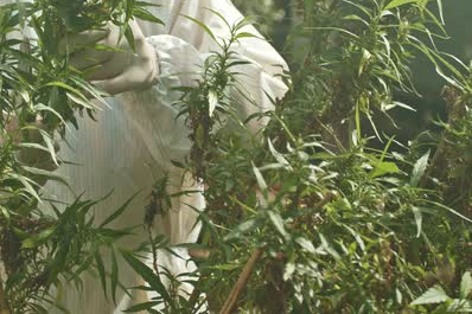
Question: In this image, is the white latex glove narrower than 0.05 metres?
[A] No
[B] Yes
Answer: A

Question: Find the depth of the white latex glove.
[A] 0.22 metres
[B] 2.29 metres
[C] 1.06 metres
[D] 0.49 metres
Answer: B

